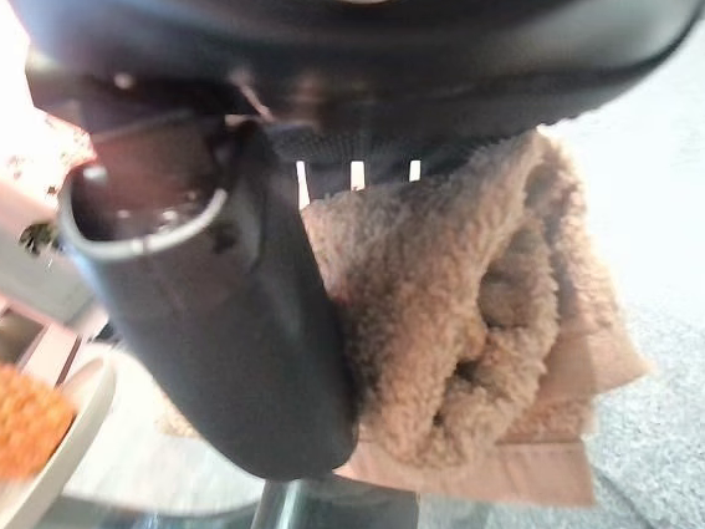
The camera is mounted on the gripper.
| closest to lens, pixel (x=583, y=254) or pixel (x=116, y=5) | Pixel (x=116, y=5) |
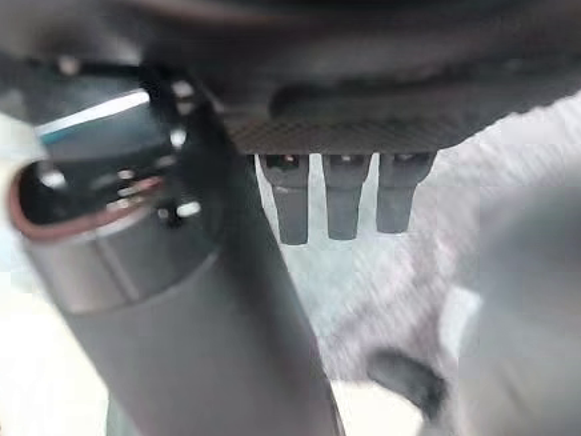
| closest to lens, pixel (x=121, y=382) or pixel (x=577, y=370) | Pixel (x=121, y=382) |
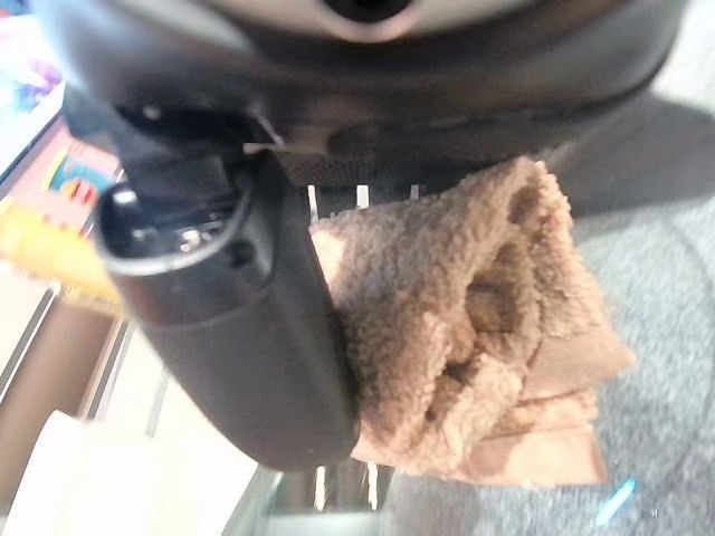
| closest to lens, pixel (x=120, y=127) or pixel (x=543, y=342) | Pixel (x=120, y=127) |
